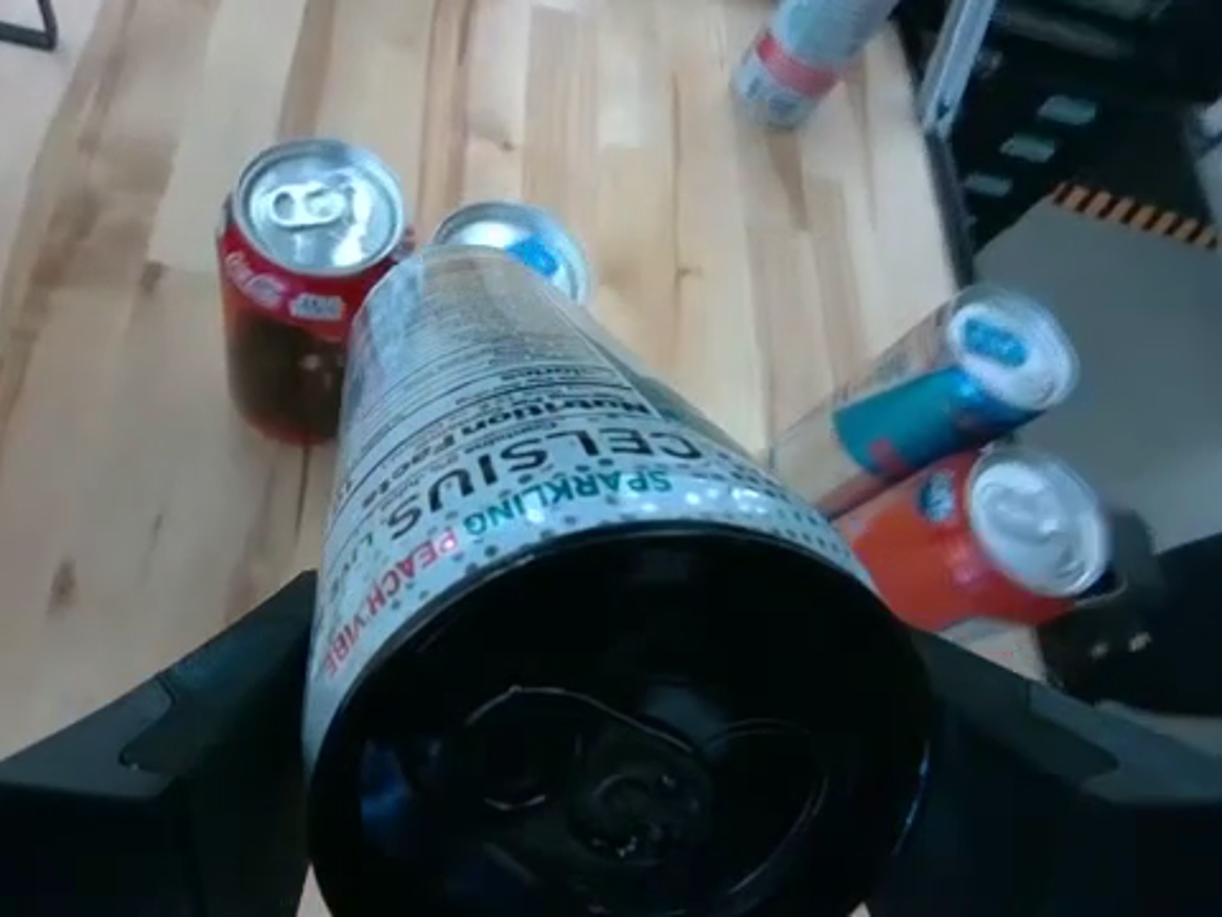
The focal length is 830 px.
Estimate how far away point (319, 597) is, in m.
0.08
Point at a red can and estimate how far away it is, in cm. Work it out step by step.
Position in the image: (983, 538)
Edges: (937, 461), (1031, 625)
Size in pixels = √((1031 - 937)² + (625 - 461)²) = 189 px
Physical size ≈ 6.3 cm
Distance = focal length · physical size / size in pixels = 830 · 6.3 / 189 = 27.7 cm
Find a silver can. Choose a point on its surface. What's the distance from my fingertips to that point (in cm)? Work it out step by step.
Where the fingertips would meet: pixel (567, 610), depth ≈ 11.0 cm
Silver can: pixel (515, 227), depth ≈ 26.0 cm
Ahead = object depth - fingertip depth = 26.0 - 11.0 = 15.0 cm
Right of the fingertips ≈ -0.2 cm
Down from the fingertips ≈ -9.4 cm
Straight-line distance = √(ahead² + right² + down²) = √(15.0² + (-0.2)² + (-9.4)²) = 17.7 cm
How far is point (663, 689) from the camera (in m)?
0.07
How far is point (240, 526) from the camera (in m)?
0.34
